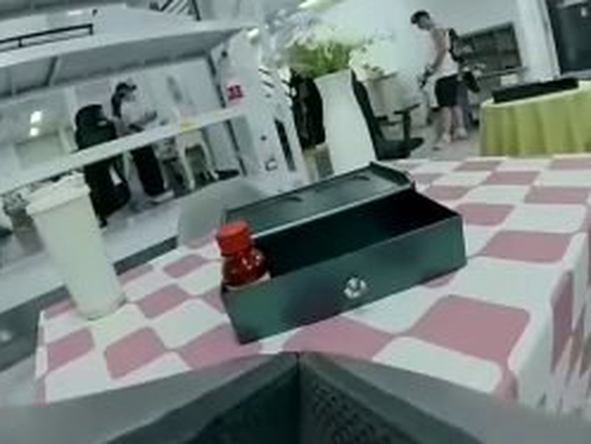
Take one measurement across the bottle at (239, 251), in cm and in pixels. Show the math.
Real size ≈ 6.2 cm
Endpoints: (233, 221), (246, 284)
Apparent size = √((246 - 233)² + (284 - 221)²) = 64 px
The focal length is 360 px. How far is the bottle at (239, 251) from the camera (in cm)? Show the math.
Distance = focal length · real size / apparent size = 360 · 6.2 / 64 = 34.9 cm
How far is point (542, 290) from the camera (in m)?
0.27
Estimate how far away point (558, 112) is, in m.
1.41
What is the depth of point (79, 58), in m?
1.35
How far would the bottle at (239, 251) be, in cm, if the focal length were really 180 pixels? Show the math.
Distance = focal length · real size / apparent size = 180 · 6.2 / 64 = 17.4 cm
